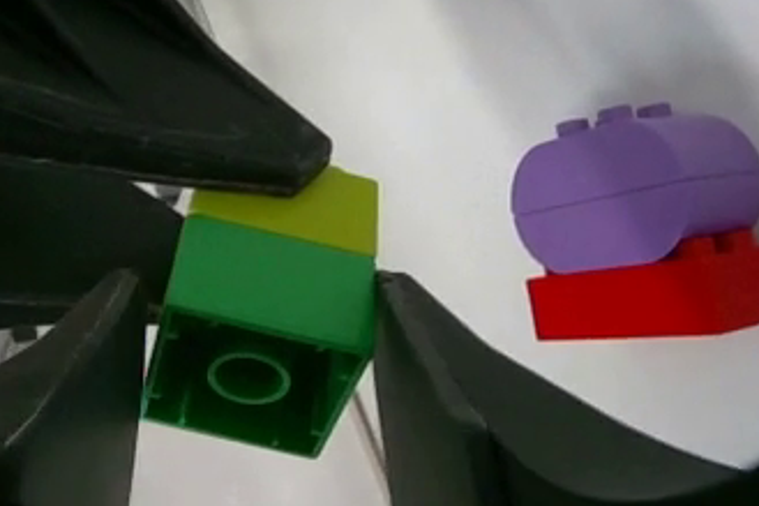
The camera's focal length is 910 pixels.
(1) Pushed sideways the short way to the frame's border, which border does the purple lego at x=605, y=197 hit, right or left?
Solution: right
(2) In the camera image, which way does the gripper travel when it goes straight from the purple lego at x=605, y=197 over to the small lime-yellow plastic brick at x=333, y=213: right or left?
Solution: left
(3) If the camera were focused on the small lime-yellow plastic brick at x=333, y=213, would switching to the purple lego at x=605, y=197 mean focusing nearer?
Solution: no
